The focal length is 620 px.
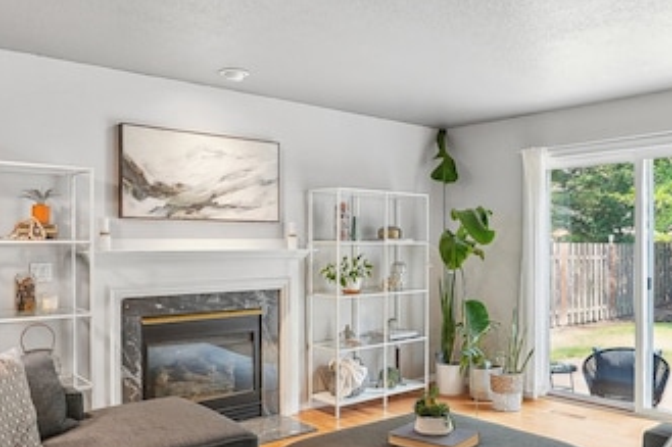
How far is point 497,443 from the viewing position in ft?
8.19

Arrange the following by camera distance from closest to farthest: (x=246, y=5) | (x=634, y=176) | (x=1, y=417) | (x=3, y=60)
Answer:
(x=1, y=417) < (x=246, y=5) < (x=3, y=60) < (x=634, y=176)

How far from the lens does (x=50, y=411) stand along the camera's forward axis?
2.64 m

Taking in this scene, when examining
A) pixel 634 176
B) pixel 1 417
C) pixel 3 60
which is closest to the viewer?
pixel 1 417

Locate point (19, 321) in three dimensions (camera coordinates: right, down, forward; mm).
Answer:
(-1733, 547, 3507)

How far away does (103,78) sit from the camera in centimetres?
408

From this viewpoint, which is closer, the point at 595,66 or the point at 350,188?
the point at 595,66

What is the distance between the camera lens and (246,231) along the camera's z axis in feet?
15.4

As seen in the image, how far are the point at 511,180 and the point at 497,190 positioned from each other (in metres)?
0.17

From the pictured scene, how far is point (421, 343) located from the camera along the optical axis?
19.0 feet

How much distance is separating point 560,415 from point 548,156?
2.15 metres

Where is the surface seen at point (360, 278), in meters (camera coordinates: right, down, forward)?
(0.21, 0.46, 5.07)

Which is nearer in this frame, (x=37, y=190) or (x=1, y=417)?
(x=1, y=417)

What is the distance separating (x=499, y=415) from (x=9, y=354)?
3.56 m

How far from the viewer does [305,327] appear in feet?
16.5

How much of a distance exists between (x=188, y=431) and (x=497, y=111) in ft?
12.3

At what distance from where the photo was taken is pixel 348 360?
196 inches

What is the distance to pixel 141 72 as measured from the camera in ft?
13.7

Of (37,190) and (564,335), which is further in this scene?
(564,335)

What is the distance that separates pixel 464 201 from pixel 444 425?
3.73 m

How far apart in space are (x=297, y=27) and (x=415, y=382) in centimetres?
339

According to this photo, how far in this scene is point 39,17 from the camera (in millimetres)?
3188

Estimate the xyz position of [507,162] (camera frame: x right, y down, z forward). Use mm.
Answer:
(1563, -548, 5542)
